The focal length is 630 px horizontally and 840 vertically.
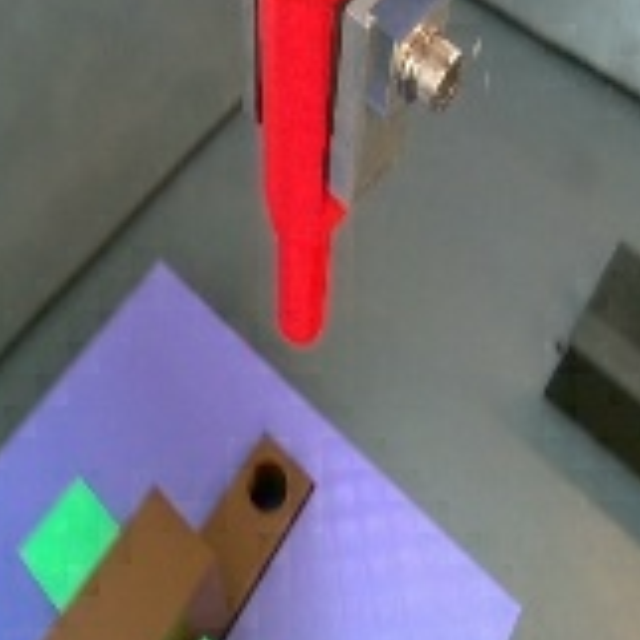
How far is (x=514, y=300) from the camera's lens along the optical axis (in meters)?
0.427

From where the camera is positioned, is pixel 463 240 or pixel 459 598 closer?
pixel 459 598

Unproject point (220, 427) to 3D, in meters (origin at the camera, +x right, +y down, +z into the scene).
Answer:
(-0.051, 0.041, 0.320)

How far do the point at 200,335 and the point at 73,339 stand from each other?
10.8 cm

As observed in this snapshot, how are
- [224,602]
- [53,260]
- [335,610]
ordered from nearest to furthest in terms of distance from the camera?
[224,602] < [335,610] < [53,260]

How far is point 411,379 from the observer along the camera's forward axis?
1.307ft

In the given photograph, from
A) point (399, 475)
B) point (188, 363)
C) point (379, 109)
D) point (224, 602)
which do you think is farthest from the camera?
point (399, 475)

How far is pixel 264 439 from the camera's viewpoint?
308 millimetres

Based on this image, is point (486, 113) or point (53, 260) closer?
point (53, 260)

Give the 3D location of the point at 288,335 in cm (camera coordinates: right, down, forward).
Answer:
(-1.0, 0.4, 20.3)

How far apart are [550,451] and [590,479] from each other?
0.078 feet

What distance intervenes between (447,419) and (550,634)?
10.0 centimetres

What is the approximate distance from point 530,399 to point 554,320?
0.167ft

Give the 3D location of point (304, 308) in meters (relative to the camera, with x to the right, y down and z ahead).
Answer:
(-0.005, -0.003, 0.191)

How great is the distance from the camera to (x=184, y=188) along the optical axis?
17.66 inches

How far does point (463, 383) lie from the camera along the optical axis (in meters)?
0.399

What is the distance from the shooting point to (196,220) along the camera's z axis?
17.26 inches

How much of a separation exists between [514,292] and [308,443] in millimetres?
187

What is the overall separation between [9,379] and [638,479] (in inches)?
15.02

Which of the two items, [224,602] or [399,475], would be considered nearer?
[224,602]

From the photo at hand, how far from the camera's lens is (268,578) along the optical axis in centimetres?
29.2

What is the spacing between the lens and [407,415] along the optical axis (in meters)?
0.389

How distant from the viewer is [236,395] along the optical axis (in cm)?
32.7
